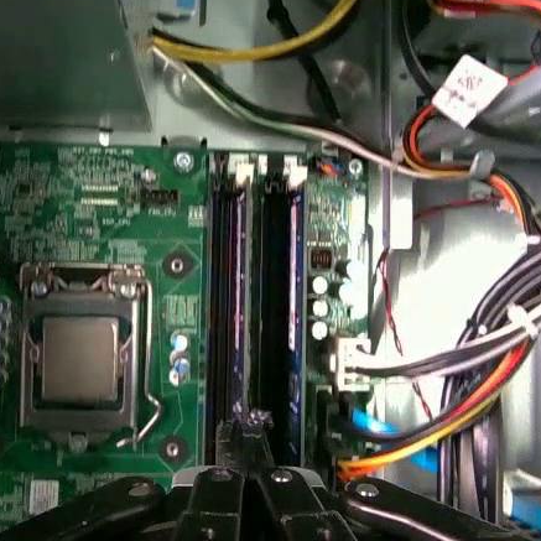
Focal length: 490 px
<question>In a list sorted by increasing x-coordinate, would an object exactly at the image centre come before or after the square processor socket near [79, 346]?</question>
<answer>after</answer>
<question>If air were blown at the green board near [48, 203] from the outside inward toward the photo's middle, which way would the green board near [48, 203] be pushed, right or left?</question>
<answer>right</answer>
